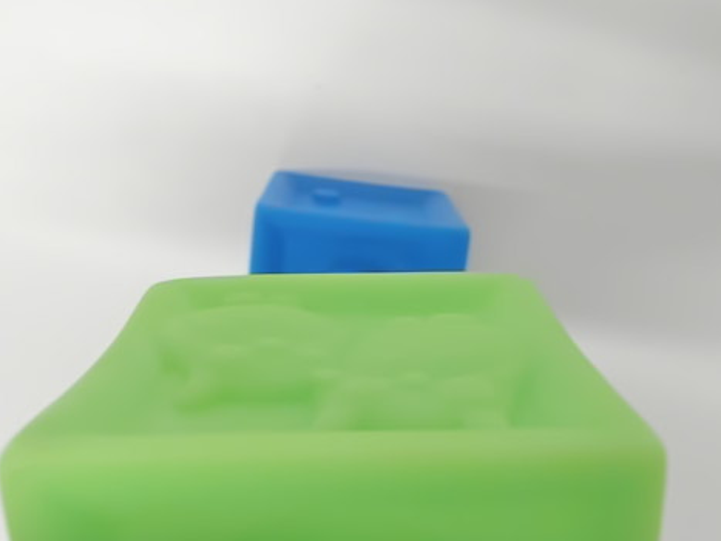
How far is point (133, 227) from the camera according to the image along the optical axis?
24.5cm

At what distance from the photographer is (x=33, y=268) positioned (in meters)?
0.248

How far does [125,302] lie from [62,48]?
3.07 inches

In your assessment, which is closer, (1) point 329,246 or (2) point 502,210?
(1) point 329,246

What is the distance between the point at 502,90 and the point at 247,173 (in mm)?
80

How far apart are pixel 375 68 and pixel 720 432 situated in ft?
0.534

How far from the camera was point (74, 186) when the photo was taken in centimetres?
24.2

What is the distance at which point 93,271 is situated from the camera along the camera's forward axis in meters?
0.248

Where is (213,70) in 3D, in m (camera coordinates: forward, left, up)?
(0.233, 0.043, 0.059)

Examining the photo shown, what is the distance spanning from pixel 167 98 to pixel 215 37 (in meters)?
0.023

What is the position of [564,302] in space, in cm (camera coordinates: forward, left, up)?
(24.8, -6.5, -1.0)

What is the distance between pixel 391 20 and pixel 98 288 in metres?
0.123

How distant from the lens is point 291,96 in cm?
23.5

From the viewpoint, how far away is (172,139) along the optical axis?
0.238 meters

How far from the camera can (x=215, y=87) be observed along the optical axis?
0.234m

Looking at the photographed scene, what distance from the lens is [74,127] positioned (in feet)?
0.779

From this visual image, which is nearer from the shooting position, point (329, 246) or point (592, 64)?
point (329, 246)

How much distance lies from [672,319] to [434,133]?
0.316ft

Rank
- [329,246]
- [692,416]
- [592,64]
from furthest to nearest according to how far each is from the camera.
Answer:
[692,416] > [592,64] > [329,246]

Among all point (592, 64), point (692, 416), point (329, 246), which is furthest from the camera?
point (692, 416)

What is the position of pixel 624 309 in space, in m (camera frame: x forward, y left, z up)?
(0.249, -0.084, -0.013)

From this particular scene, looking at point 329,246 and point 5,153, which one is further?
point 5,153

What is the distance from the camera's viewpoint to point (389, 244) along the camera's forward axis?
0.641 feet
